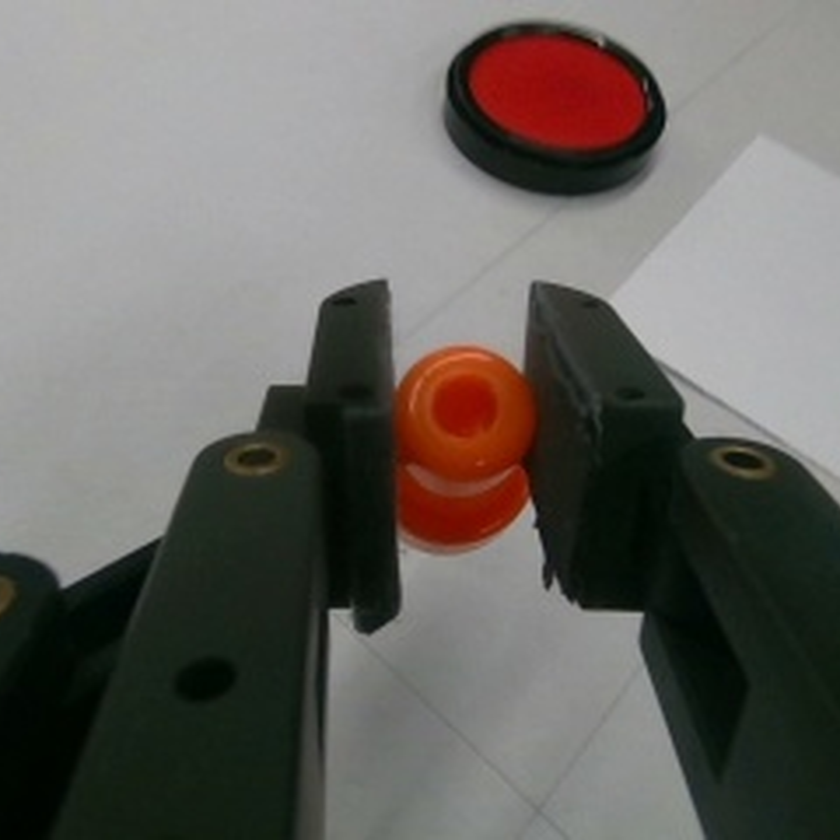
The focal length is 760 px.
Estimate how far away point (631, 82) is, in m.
0.238
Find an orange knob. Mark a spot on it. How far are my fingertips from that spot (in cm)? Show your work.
Where the fingertips would meet: at (439, 387), depth ~ 10.8 cm
Orange knob: at (463, 400), depth ~ 10.7 cm
Ahead = object depth - fingertip depth = 10.7 - 10.8 = -0.1 cm
Right of the fingertips ~ 0.3 cm
Down from the fingertips ~ 0.2 cm
Distance = sqrt(ahead**2 + right**2 + down**2) = sqrt((-0.1)**2 + 0.3**2 + 0.2**2) = 0.4 cm
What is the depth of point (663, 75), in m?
0.262
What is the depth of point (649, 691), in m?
0.155
